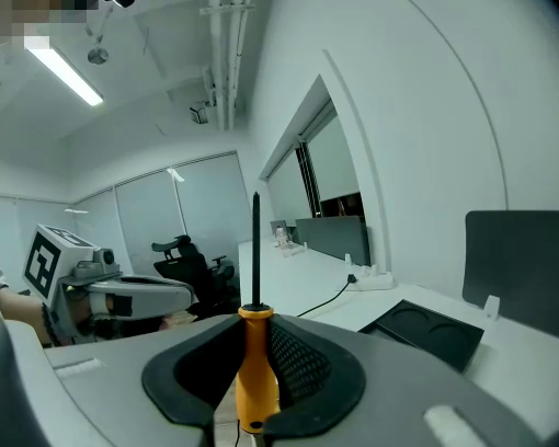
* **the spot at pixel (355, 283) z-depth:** 23 inches
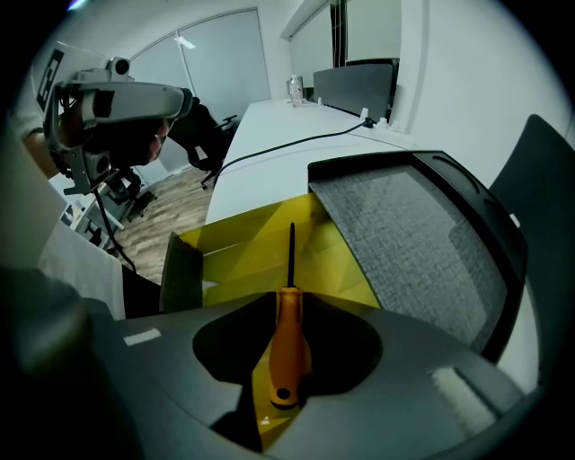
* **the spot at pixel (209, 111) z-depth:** 64 inches
